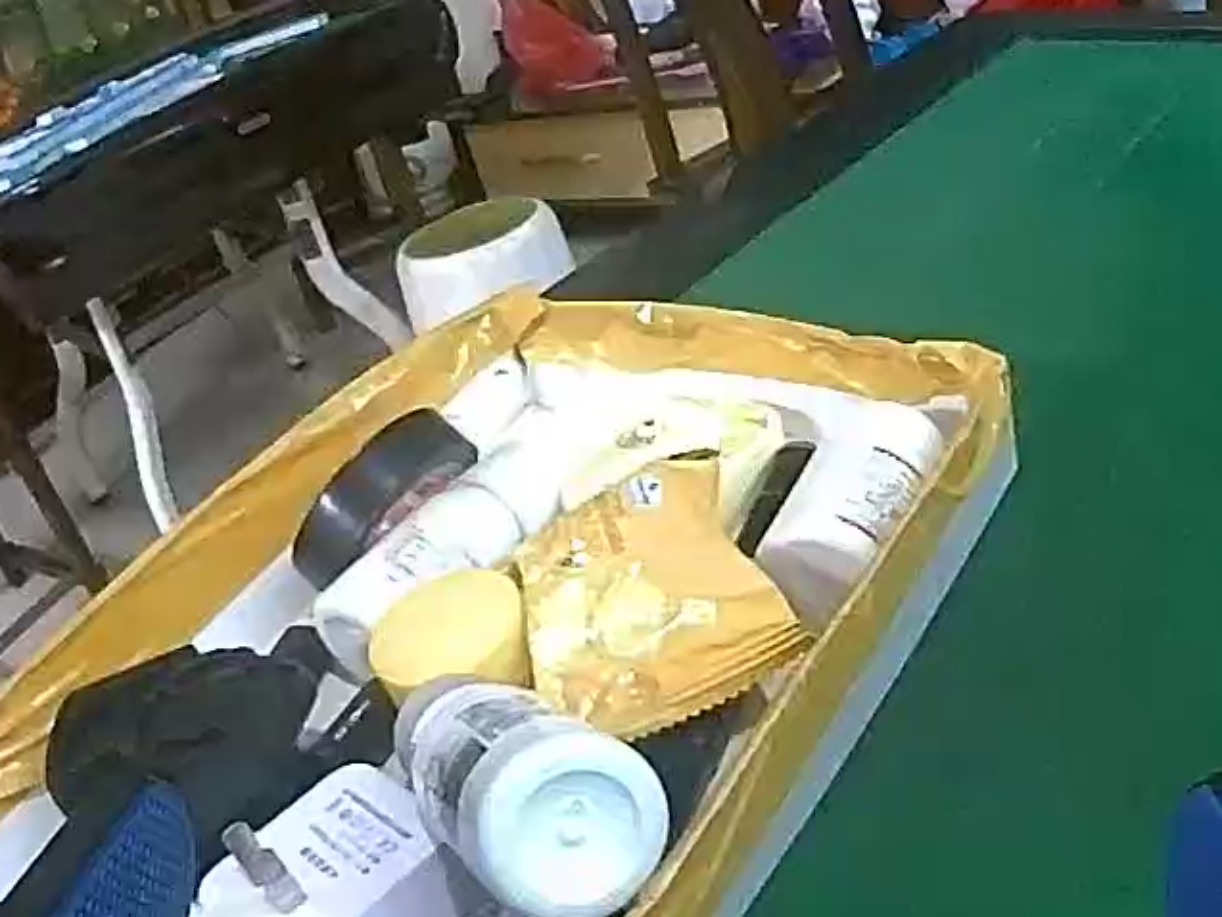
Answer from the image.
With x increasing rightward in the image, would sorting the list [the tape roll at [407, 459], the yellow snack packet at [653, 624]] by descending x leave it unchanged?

No.

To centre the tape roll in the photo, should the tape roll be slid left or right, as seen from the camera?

Right.

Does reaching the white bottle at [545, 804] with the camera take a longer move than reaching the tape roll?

No.

